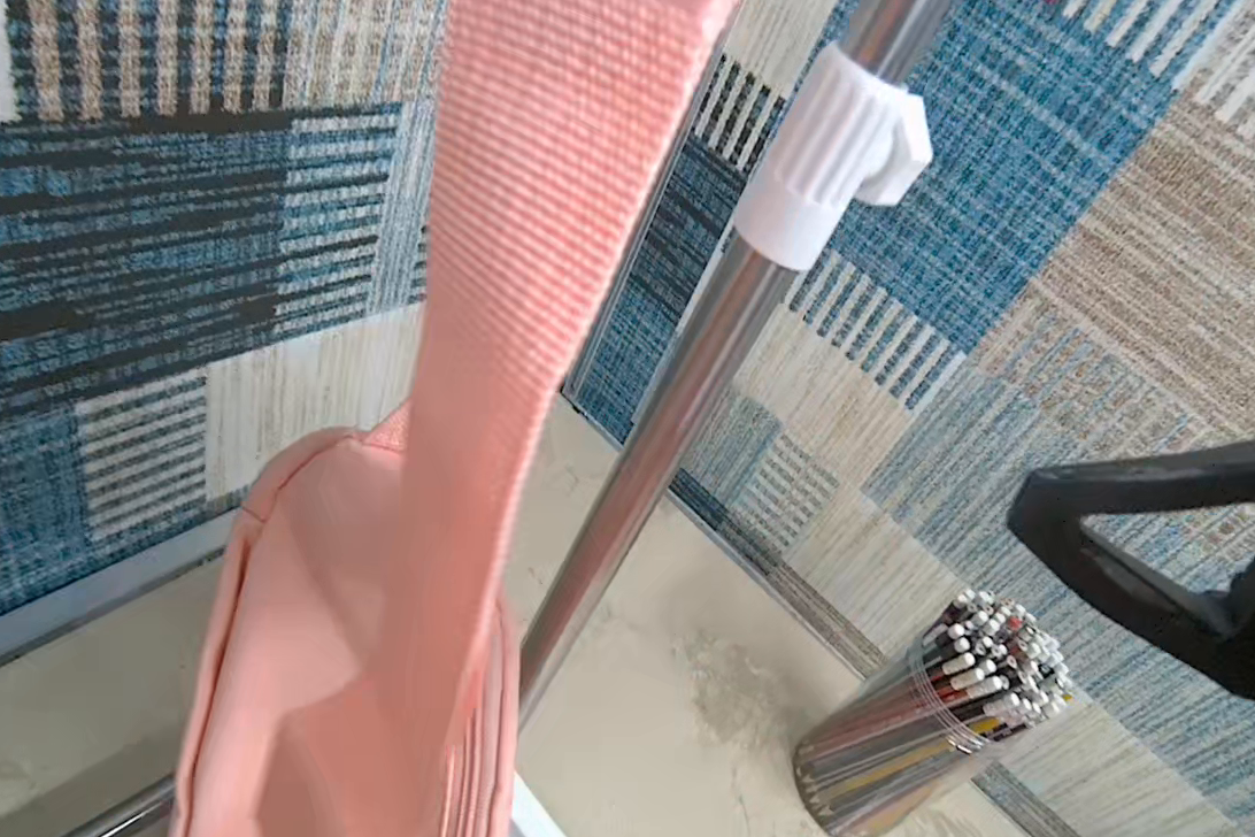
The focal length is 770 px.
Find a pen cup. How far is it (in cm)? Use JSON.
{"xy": [936, 734], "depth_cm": 47.6}
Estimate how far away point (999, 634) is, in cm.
46.4
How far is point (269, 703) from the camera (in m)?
0.310
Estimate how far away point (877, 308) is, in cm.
60.3
